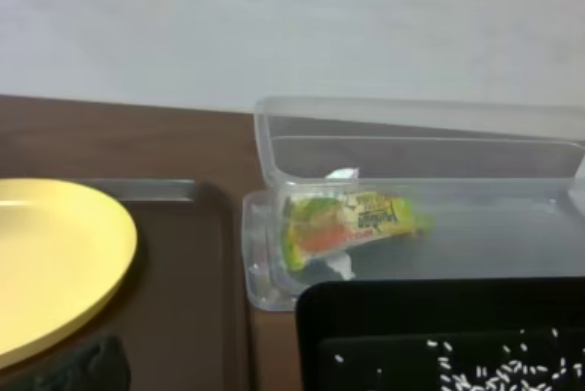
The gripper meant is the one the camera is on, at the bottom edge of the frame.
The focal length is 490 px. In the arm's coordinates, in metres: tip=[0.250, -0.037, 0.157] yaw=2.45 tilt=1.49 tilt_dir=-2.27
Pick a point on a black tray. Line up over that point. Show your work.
Black tray: pixel (174, 314)
Where the gripper would land: below the image
Error right in the image ≈ -0.103 m
Error up in the image ≈ 0.167 m
Image right, in the arm's axes = (cos(yaw), sin(yaw)) = (cos(2.45), sin(2.45)) = (-0.770, 0.638)
Image up, in the arm's axes = (-sin(yaw), cos(yaw)) = (-0.638, -0.770)
Move = error right × image right + error up × image up = -0.103 × (-0.770, 0.638) + 0.167 × (-0.638, -0.770) = (-0.027, -0.194) m
Goal = tip + move = (0.250, -0.037) + (-0.027, -0.194) = (0.223, -0.231) m
Length of the move = √((-0.027)² + (-0.194)²) = 0.196 m
Already lined up (within 0.02 m)? 0.196 ≥ 0.02, so no
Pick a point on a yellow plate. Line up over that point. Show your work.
Yellow plate: pixel (9, 249)
Where the gripper would land: below the image
Error right in the image ≈ -0.229 m
Error up in the image ≈ 0.205 m
Image right, in the arm's axes = (cos(yaw), sin(yaw)) = (cos(2.45), sin(2.45)) = (-0.770, 0.638)
Image up, in the arm's axes = (-sin(yaw), cos(yaw)) = (-0.638, -0.770)
Move = error right × image right + error up × image up = -0.229 × (-0.770, 0.638) + 0.205 × (-0.638, -0.770) = (0.046, -0.304) m
Goal = tip + move = (0.250, -0.037) + (0.046, -0.304) = (0.296, -0.341) m
Length of the move = √(0.046² + (-0.304)²) = 0.307 m
Already lined up (within 0.02 m)? 0.307 ≥ 0.02, so no
